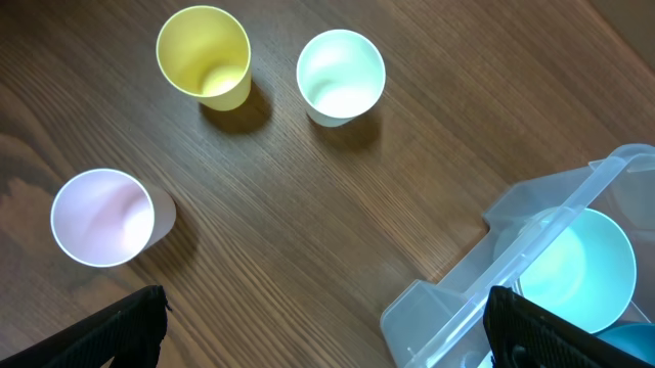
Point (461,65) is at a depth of 38.6 cm.
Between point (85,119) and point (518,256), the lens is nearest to point (518,256).
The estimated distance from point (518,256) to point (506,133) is 19.8 cm.
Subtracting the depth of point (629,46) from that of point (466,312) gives -17.7 cm.
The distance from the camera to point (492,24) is 39.3 cm.
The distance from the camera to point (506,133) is 38.7 cm.
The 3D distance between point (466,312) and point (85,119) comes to 39.6 cm.
